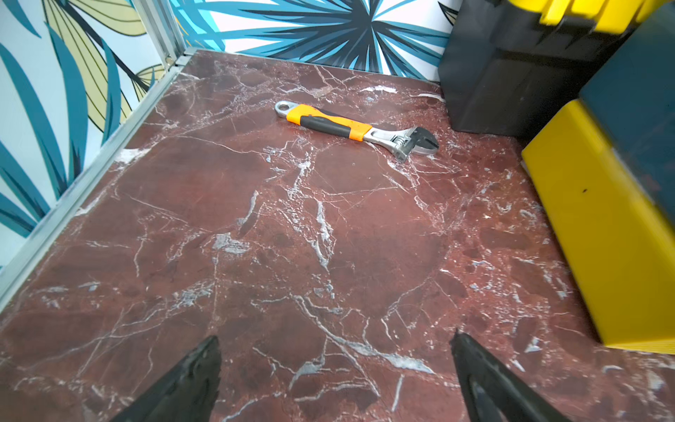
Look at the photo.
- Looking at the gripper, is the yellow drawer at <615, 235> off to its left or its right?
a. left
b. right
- b
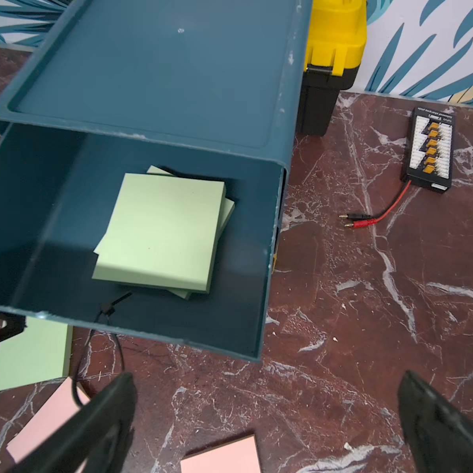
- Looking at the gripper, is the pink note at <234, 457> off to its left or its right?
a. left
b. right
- a
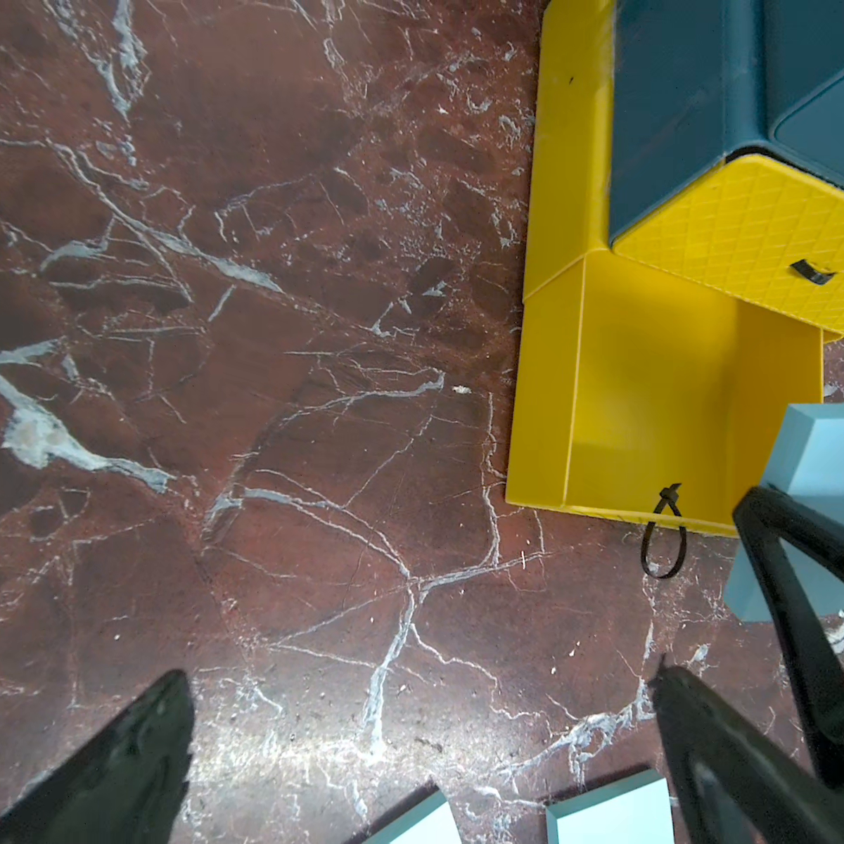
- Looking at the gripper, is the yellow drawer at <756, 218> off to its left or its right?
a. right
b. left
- a
